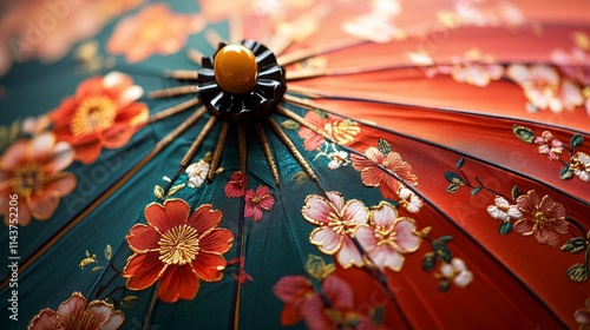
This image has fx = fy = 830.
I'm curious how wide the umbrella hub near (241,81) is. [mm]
44
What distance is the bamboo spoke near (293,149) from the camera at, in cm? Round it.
42
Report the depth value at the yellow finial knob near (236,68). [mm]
412
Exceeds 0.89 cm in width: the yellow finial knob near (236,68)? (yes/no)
yes
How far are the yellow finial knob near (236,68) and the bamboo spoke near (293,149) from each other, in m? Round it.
0.05
